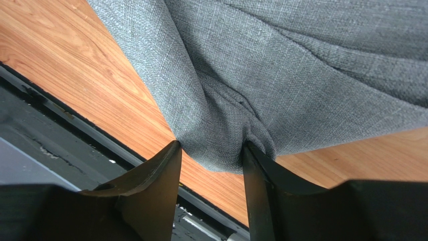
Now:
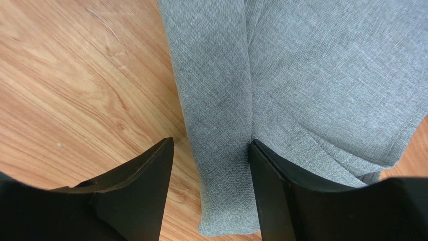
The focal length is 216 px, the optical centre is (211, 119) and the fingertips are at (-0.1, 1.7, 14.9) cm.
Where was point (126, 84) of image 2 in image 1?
[96, 33]
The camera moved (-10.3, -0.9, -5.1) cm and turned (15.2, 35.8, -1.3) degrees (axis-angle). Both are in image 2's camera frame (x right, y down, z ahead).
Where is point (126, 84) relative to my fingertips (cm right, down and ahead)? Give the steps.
In image 1: (96, 33)
Lens distortion: small
With the camera's turn undone = (96, 33) rotated by (-15.2, -35.8, 1.3) degrees = (-180, 44)
Disparity in x = -180 - 126 = -306 px
Pixels from centre = -180 - 211 = -391 px
Depth = (focal length * move right - pixels from centre * move ahead) / disparity = (216 * (-10.3) - (-391) * (-5.1)) / (-306) = (-2224.8 - 1994.1) / (-306) = -4218.9 / (-306) = 13.8 cm
Right of the camera = (x - centre x) * depth / focal length = (126 - 211) * 13.8 / 216 = -5.4 cm
Down from the camera = (y - centre y) * depth / focal length = (84 - 119) * 13.8 / 216 = -2.2 cm
Offset = (right, down, depth) - fingertips = (-5.4, -2.2, 13.8) - (-0.1, 1.7, 14.9) = (-5.3, -3.9, -1.1) cm
Would closing now pinch that exact spot? no
